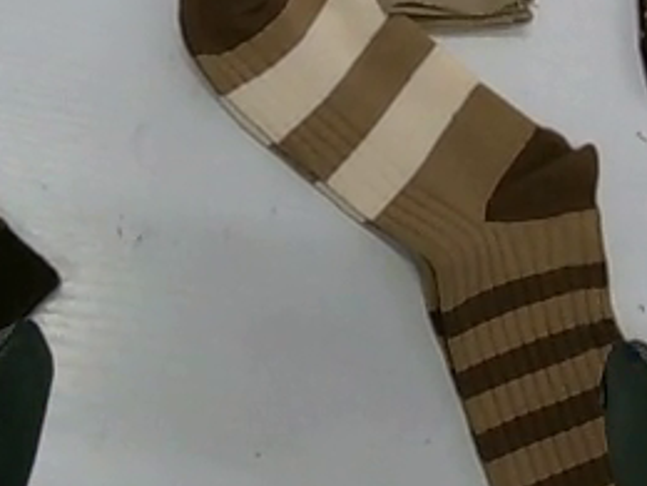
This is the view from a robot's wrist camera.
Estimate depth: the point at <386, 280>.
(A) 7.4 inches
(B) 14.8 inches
B

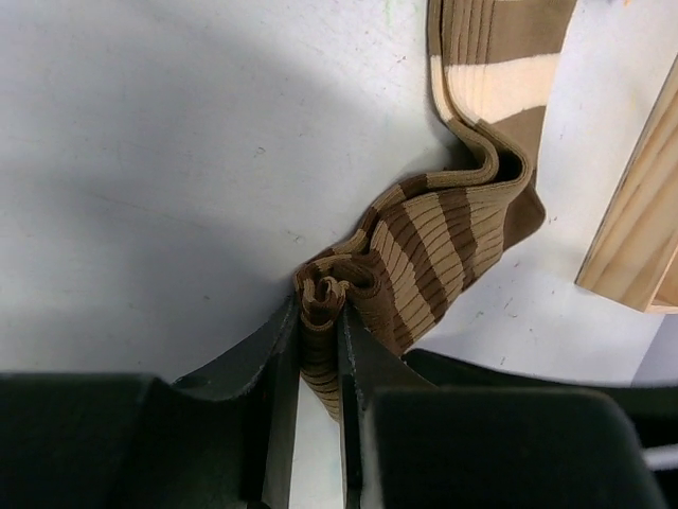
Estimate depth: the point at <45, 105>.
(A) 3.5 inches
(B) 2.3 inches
A

